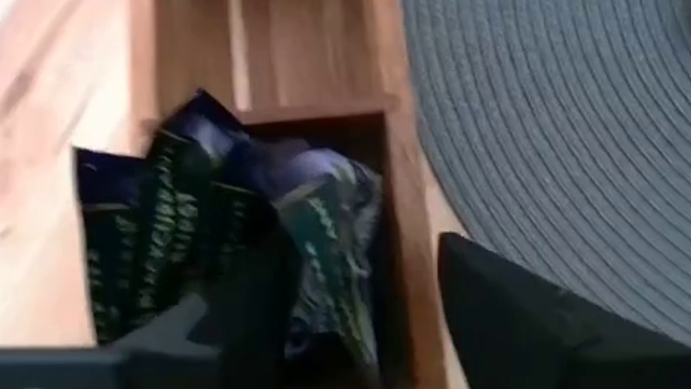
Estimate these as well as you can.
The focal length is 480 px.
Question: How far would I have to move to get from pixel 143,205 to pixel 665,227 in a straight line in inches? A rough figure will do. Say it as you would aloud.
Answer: Seven inches.

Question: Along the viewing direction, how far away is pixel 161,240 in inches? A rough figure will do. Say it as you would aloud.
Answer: Four inches.

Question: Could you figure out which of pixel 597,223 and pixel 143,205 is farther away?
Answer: Pixel 597,223.

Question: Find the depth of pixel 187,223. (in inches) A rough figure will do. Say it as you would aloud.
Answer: Four inches.

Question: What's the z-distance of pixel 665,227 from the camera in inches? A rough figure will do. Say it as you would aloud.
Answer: Seven inches.

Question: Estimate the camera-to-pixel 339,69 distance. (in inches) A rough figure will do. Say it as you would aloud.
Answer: Seven inches.

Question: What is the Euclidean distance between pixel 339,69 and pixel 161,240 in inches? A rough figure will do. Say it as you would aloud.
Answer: Four inches.

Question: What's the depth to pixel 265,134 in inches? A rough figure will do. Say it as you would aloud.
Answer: Five inches.

